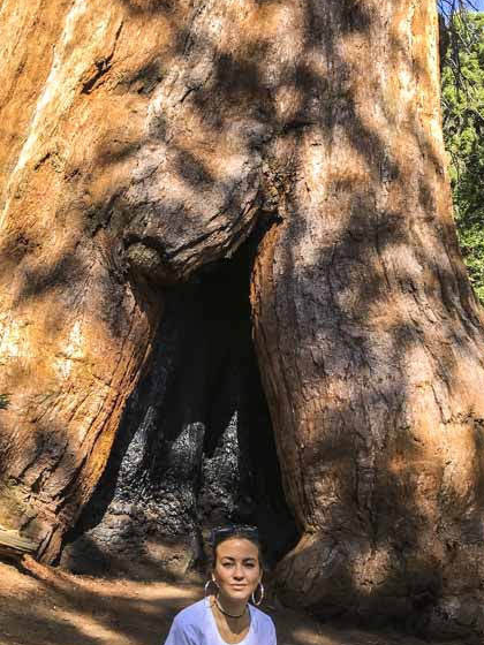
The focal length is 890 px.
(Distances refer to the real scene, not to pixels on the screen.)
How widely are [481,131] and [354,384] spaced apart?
791cm

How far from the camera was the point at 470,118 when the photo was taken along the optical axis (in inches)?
470

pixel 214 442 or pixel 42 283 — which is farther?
pixel 214 442

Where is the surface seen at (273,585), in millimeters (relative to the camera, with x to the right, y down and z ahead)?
(190, 1601, 5454)

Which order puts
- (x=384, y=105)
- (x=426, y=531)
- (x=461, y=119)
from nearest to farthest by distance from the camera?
(x=426, y=531)
(x=384, y=105)
(x=461, y=119)

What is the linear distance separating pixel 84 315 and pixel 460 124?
8539mm

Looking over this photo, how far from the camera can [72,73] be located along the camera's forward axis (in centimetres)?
602

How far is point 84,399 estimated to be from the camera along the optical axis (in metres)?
5.32

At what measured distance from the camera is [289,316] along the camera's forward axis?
19.0 feet

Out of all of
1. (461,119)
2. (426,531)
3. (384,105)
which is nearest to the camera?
(426,531)

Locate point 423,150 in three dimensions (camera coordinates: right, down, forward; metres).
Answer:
(1.32, -1.25, 6.51)

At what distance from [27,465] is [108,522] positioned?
1.08 m

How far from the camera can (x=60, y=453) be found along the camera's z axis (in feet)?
17.0

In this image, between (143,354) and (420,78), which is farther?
(420,78)

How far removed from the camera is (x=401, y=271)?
5.99 metres

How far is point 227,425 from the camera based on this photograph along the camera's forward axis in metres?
6.78

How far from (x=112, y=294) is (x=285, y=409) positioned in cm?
133

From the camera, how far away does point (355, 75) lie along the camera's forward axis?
253 inches

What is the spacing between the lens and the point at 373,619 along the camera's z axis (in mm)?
5349

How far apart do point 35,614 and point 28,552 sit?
1.99ft

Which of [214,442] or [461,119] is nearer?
[214,442]

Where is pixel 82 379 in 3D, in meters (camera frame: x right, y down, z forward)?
(-0.96, 0.34, 5.32)

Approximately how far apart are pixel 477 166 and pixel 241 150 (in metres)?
9.35
